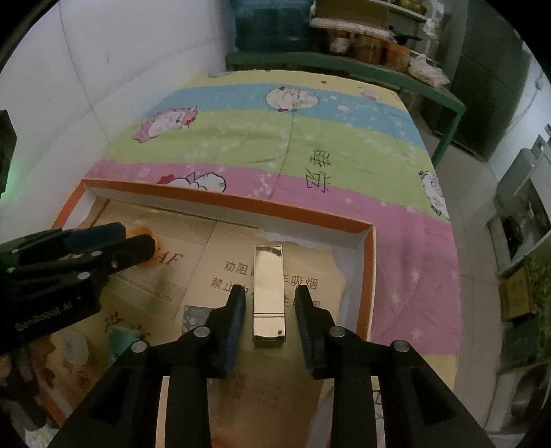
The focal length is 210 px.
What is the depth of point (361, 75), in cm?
46.2
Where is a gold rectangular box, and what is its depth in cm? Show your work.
Location: (269, 293)
Endpoints: (253, 294), (284, 294)
Span in pixels = 284 - 253 = 31 px
Physical span ~ 1.8 cm
Depth = focal length * physical span / span in pixels = 210 * 1.8 / 31 = 12.2 cm
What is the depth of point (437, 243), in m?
0.151
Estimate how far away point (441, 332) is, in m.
0.112
